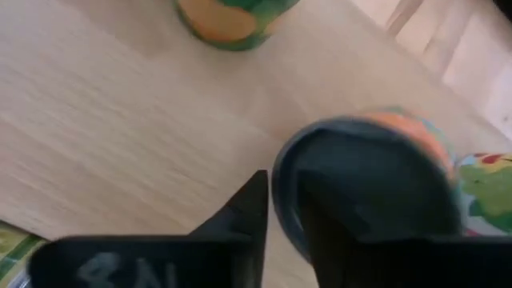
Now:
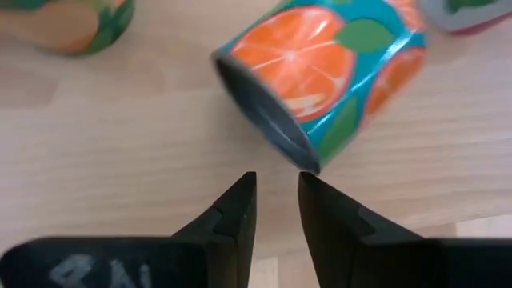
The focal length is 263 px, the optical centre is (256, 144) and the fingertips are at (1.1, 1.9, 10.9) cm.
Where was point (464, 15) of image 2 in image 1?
[476, 222]
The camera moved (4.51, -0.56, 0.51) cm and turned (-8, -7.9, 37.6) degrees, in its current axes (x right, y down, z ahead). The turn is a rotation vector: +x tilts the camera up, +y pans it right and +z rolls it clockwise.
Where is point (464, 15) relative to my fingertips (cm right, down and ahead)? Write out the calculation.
In image 1: (476, 222)
Lens distortion: small
Corrected for the turn = (476, 222) rotated by (8, 7.9, -37.6) degrees = (537, 10)
Shift in x = 537 - 464 = 73 px
Pixels from centre = 537 - 256 = 281 px
Depth = (focal length * move right - pixels from centre * move ahead) / shift = (263 * 4.51 - 281 * 0.51) / 73 = (1186.13 - 143.31) / 73 = 1042.82 / 73 = 14.3 cm
Right of the camera ≈ 11.5 cm
Down from the camera ≈ -7.2 cm
Offset = (right, down, depth) - fingertips = (11.5, -7.2, 14.3) - (1.1, 1.9, 10.9) = (10.4, -9.1, 3.4) cm
Between the fingers? no
